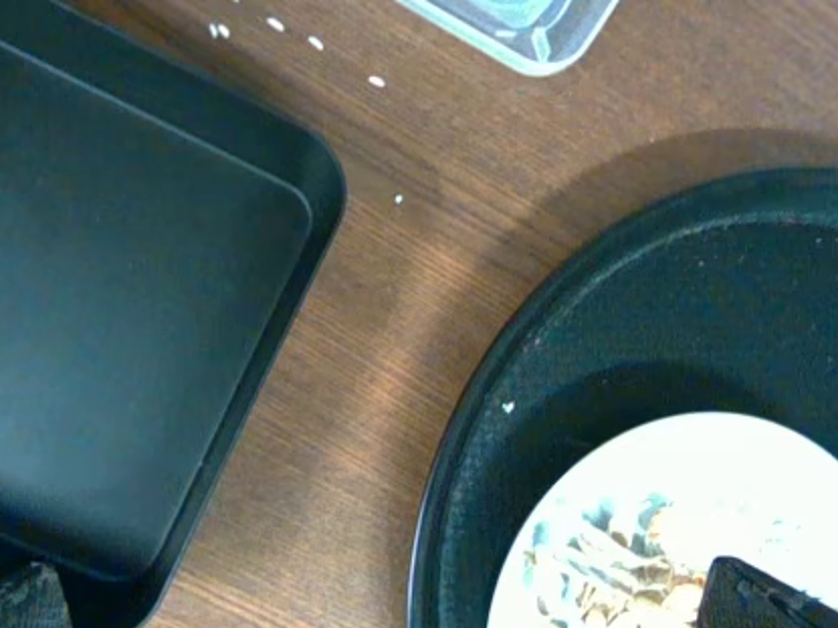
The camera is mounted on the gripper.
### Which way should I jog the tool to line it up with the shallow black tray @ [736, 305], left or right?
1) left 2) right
2

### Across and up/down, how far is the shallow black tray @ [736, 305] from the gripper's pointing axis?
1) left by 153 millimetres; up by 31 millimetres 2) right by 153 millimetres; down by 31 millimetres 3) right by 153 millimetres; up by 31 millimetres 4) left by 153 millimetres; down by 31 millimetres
2

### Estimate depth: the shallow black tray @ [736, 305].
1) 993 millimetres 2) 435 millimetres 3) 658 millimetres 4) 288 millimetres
4

